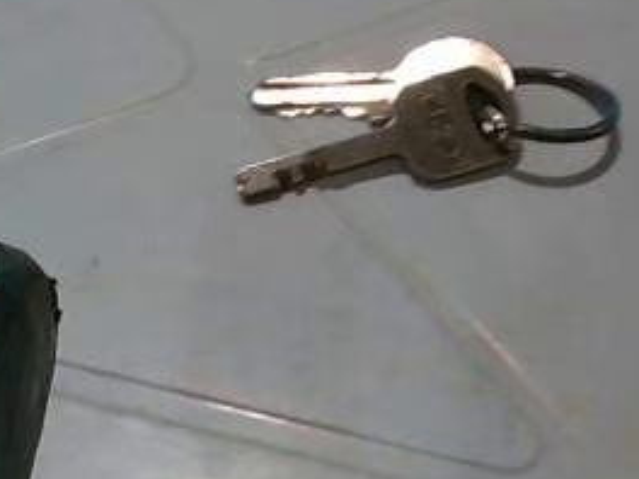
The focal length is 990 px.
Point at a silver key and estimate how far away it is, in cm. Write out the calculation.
Pixel: (451, 127)
Opposite edges: (235, 180), (517, 109)
Apparent size = sqrt((517 - 235)^2 + (180 - 109)^2) = 291 px
True size: about 5.3 cm
Depth = focal length * true size / apparent size = 990 * 5.3 / 291 = 18.0 cm
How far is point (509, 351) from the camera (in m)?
0.154
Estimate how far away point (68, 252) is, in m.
0.171
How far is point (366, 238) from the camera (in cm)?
16.8
